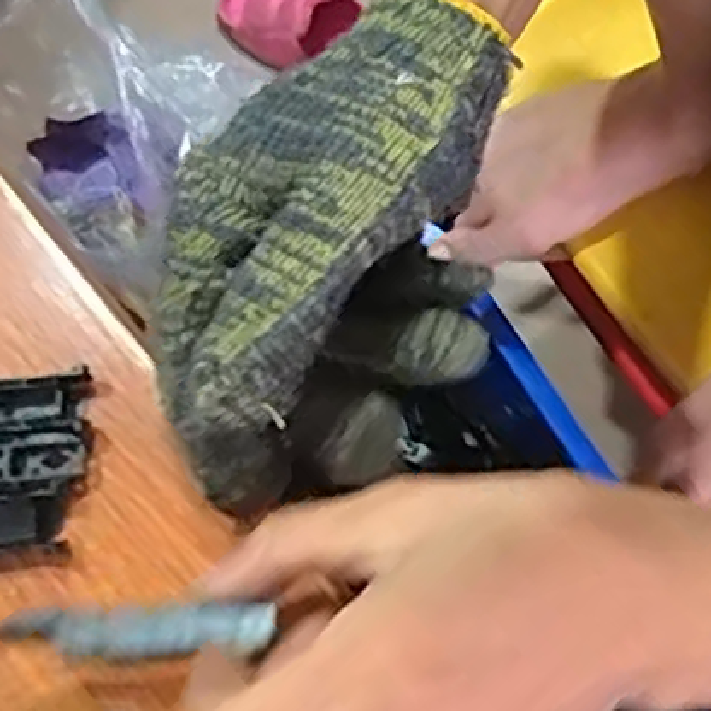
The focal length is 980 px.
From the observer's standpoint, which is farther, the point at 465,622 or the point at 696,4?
the point at 696,4

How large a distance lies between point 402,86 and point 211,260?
66 mm

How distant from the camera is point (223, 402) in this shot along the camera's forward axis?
0.231 metres

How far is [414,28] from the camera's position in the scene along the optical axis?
0.838ft

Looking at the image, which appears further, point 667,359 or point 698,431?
point 667,359

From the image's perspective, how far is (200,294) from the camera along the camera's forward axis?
0.838 feet

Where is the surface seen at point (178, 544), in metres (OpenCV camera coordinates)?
(-0.048, 0.051, 0.281)

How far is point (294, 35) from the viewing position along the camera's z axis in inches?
35.58

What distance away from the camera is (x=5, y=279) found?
0.307m

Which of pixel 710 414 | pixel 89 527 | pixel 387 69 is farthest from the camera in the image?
pixel 710 414

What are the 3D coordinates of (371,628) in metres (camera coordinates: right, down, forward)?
(0.004, 0.055, 0.205)

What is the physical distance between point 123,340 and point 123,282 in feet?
2.033

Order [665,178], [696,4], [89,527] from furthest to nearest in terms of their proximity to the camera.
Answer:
[665,178], [696,4], [89,527]

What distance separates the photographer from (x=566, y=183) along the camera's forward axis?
0.483 m

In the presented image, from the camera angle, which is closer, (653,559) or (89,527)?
(653,559)

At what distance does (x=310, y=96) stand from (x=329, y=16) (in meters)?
0.721

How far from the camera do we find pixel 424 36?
0.833 feet

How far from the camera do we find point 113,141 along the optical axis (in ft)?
2.872

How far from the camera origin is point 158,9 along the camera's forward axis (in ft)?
3.441

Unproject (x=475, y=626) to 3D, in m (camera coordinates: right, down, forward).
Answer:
(0.025, 0.055, 0.202)

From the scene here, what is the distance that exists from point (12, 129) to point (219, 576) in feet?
2.399

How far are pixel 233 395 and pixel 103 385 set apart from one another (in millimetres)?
77
